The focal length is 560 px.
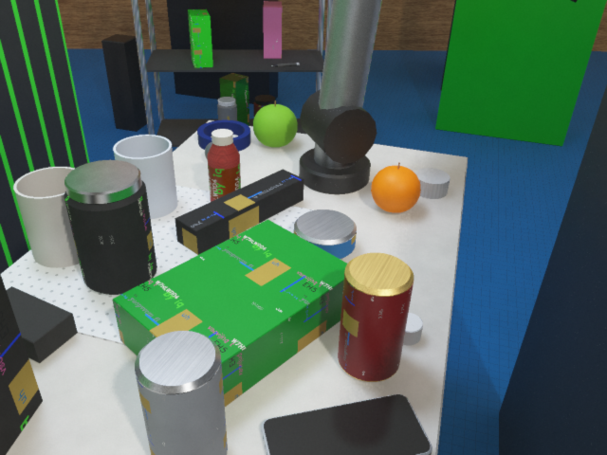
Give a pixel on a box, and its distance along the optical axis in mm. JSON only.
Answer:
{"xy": [238, 210], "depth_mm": 777}

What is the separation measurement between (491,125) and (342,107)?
2.070 metres

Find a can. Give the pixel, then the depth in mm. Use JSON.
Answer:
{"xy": [182, 394], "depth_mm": 415}

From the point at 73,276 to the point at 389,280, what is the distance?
41.1cm

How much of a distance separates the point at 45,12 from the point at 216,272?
0.772 m

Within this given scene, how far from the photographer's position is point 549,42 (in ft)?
8.039

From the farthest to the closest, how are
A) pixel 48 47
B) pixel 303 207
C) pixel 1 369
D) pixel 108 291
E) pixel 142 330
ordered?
pixel 48 47, pixel 303 207, pixel 108 291, pixel 142 330, pixel 1 369

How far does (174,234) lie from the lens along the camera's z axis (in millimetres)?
792

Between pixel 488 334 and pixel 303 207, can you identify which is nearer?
pixel 303 207

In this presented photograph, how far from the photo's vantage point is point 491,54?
100.08 inches

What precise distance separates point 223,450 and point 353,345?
0.517 ft

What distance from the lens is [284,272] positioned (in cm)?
62.7

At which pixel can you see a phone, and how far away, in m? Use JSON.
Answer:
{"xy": [349, 429], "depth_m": 0.521}

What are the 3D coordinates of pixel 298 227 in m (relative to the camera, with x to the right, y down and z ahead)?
(-0.007, 0.001, 0.751)

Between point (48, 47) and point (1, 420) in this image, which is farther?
point (48, 47)

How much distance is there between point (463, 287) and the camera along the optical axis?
175.7 cm

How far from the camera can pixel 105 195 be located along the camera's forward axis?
605 mm

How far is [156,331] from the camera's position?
0.544m

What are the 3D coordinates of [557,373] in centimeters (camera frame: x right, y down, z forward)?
(40.4, 23.2, 90.0)

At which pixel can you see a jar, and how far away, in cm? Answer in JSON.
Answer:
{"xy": [111, 226], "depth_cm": 62.3}

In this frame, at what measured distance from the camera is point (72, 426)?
526 mm
